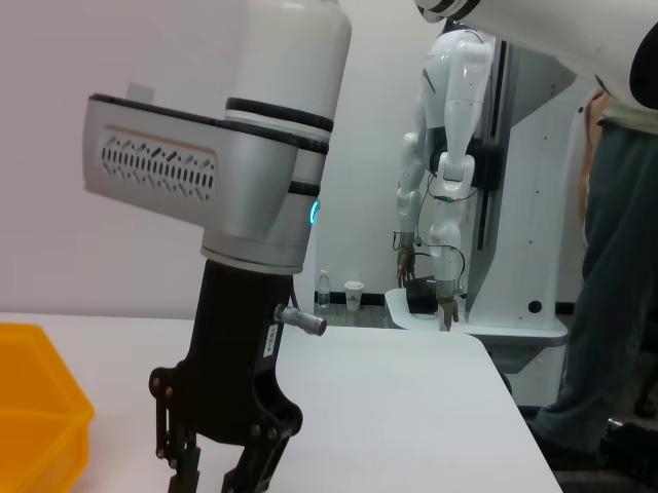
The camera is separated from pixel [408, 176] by 226 cm.
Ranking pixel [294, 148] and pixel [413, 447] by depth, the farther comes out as pixel [413, 447].
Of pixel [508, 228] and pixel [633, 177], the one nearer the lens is pixel [633, 177].
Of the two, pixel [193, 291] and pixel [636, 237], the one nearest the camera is pixel [193, 291].
